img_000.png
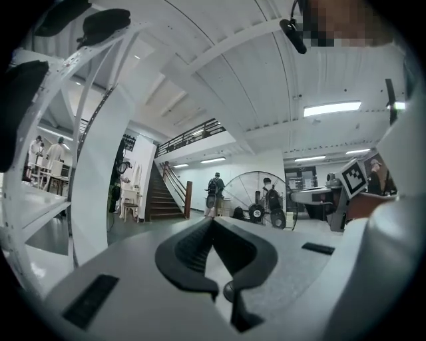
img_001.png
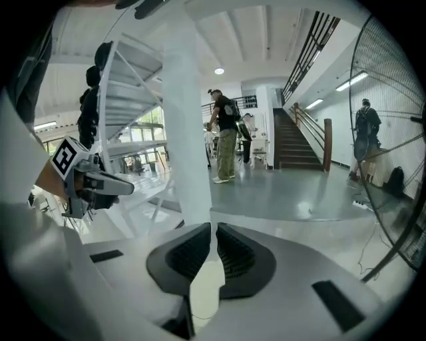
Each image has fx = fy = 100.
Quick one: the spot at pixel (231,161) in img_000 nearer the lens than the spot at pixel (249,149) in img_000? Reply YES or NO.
NO
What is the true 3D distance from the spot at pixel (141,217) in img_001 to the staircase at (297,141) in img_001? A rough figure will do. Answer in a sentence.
Between the spot at pixel (141,217) in img_001 and the staircase at (297,141) in img_001, the distance is 4.3 m.
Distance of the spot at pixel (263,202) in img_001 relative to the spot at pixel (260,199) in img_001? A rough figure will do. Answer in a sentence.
The distance from the spot at pixel (260,199) in img_001 to the spot at pixel (263,202) in img_001 is 0.1 m.
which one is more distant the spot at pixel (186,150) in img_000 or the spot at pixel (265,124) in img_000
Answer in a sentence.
Given the spot at pixel (186,150) in img_000 and the spot at pixel (265,124) in img_000, the farther one from the lens is the spot at pixel (186,150) in img_000.
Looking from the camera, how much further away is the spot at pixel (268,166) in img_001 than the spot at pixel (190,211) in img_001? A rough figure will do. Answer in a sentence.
The spot at pixel (268,166) in img_001 is farther from the camera than the spot at pixel (190,211) in img_001 by 1.5 m.
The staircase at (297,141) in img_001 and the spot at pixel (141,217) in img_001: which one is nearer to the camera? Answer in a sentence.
Out of the staircase at (297,141) in img_001 and the spot at pixel (141,217) in img_001, closest to the camera is the spot at pixel (141,217) in img_001.
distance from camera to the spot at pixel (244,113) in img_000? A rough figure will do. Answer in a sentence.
The camera is separated from the spot at pixel (244,113) in img_000 by 2.0 m.
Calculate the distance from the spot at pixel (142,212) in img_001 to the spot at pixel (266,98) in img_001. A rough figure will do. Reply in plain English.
Straight-line distance, the spot at pixel (142,212) in img_001 to the spot at pixel (266,98) in img_001: 3.3 m.
